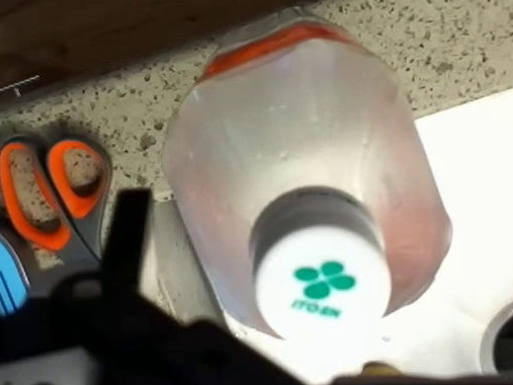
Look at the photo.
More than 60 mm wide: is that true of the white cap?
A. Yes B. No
B
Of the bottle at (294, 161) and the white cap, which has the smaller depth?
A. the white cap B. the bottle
A
